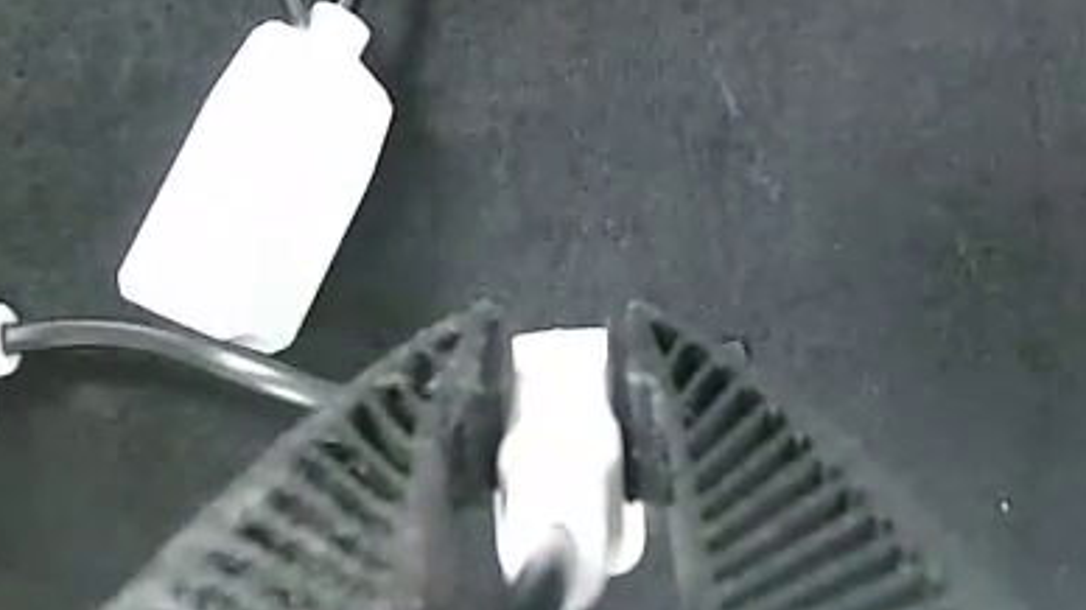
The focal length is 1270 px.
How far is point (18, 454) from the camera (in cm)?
21.4
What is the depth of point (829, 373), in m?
0.21
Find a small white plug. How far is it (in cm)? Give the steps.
Position in the image: (563, 474)
Edges: (496, 479), (622, 469)
Size in the image = √((622 - 496)² + (479 - 469)²) = 126 px
True size ≈ 1.2 cm
Depth = focal length × true size / size in the image = 1270 × 1.2 / 126 = 12.1 cm
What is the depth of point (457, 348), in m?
0.12
